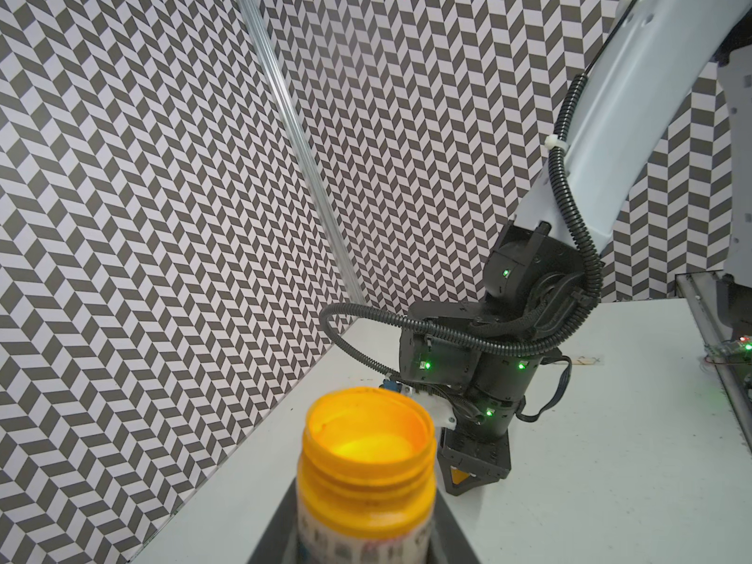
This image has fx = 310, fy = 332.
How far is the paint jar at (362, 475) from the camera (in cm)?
6.8
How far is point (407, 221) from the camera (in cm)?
76.6
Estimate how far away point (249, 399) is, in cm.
67.2
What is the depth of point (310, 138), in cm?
79.7
